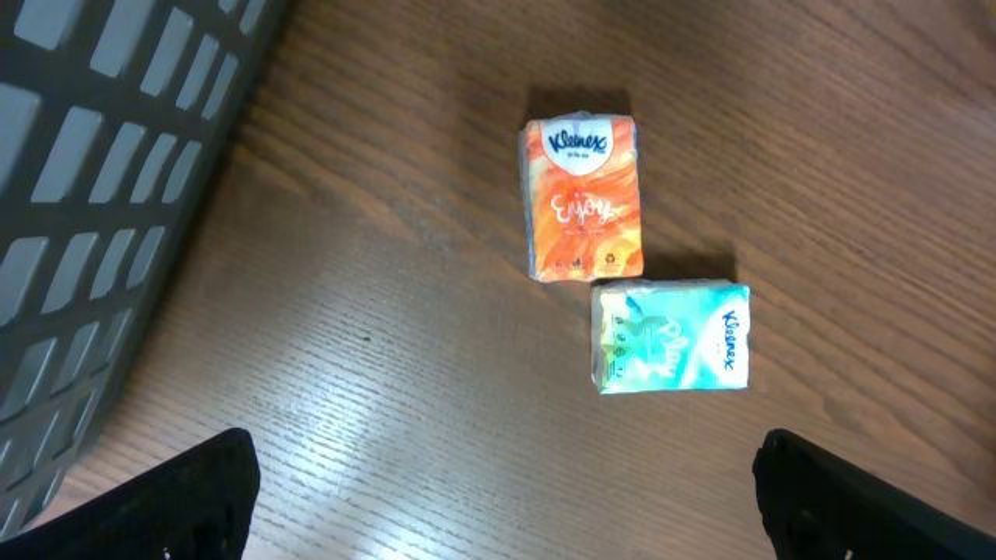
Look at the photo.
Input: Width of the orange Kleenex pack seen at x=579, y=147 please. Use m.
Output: About 0.054 metres, judging by the image.
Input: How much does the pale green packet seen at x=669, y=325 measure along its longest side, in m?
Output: It's 0.073 metres long.
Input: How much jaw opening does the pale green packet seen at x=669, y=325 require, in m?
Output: That'd be about 0.051 metres.
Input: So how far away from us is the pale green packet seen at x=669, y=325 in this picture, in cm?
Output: Approximately 23.7 centimetres.
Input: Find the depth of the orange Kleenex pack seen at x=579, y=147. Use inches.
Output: The orange Kleenex pack seen at x=579, y=147 sits about 9.0 inches away.
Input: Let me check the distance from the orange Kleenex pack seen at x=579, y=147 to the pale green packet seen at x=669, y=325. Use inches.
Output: I'd say 3.7 inches.
